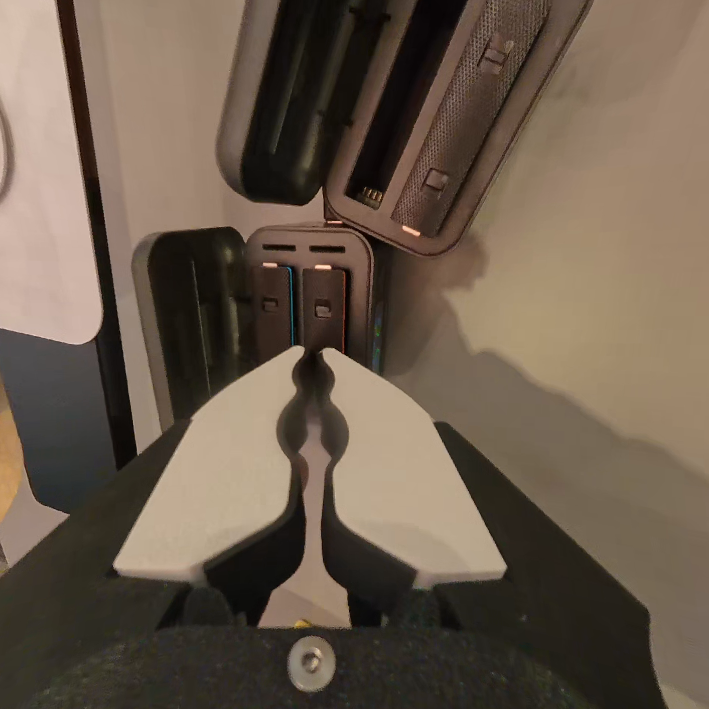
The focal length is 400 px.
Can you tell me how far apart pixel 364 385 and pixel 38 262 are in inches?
8.97

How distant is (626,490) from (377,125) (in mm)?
188

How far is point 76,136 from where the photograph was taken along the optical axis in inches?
7.69

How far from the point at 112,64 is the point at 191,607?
22.8 cm

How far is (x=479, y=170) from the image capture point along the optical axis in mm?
122

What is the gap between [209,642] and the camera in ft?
0.153

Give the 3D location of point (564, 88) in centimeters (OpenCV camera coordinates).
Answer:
(7.0, -9.0, 15.4)

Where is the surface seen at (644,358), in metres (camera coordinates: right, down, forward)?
(0.114, 0.003, 0.175)

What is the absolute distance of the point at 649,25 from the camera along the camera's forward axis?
145 millimetres

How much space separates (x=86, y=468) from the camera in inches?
10.95

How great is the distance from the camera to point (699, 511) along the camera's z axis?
189 millimetres

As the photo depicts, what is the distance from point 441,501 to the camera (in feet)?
0.247

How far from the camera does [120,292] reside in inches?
8.72

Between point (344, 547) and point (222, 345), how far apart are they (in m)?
0.108

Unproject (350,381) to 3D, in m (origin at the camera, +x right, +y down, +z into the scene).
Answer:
(-0.002, 0.008, 0.110)

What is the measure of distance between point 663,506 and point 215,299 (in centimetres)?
21.5

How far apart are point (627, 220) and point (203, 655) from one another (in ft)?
0.607

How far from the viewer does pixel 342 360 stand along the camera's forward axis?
11.9cm
